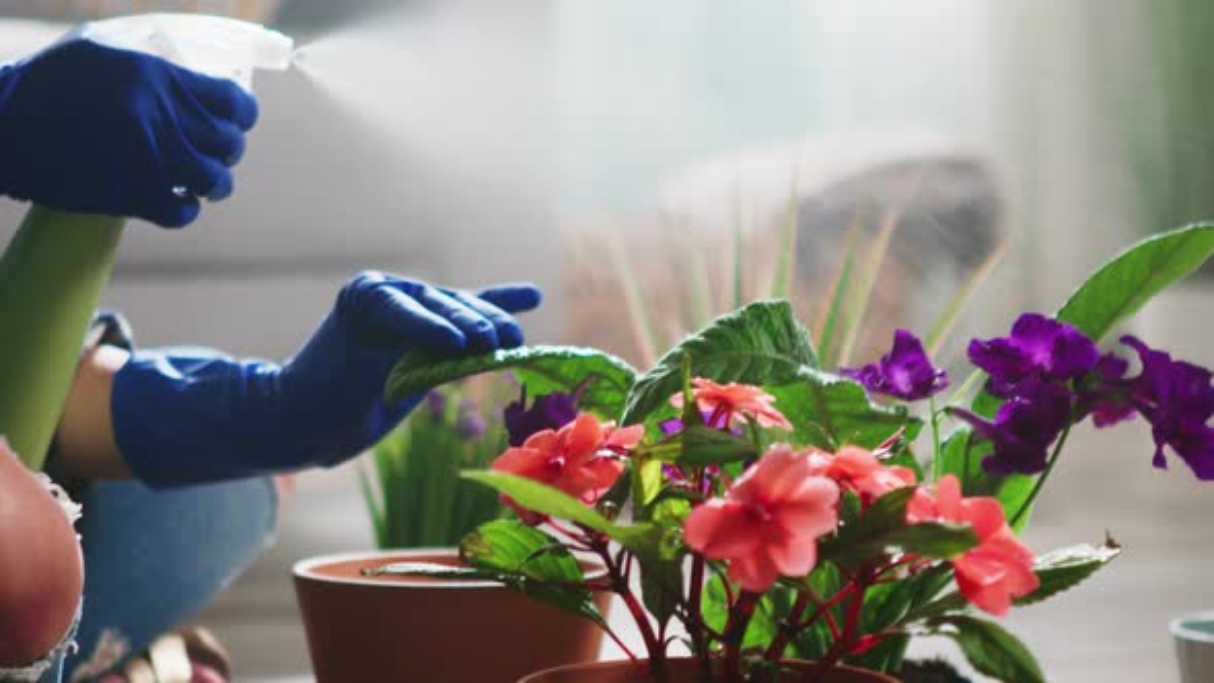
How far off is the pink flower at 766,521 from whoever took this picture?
It's 0.86 meters away.
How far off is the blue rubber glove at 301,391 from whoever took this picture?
It's 1.26 meters away.
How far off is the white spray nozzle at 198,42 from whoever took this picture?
It's 1.20 meters away.
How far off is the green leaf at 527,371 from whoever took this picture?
It's 1.07 meters away.
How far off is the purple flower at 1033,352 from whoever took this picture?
It's 0.95 meters away.
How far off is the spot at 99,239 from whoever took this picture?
It's 1.22 meters away.
